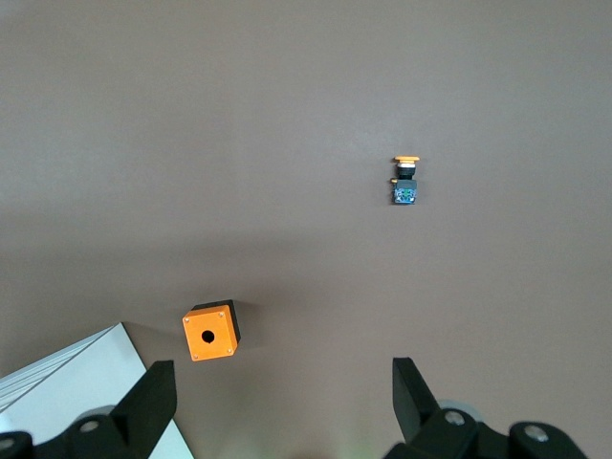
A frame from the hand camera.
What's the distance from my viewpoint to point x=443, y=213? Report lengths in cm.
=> 63 cm
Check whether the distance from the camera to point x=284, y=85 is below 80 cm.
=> Yes
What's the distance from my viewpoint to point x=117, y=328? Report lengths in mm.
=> 649 mm
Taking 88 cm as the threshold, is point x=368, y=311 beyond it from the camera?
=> No
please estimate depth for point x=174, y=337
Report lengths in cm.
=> 67 cm
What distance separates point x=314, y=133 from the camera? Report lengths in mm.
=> 619 mm
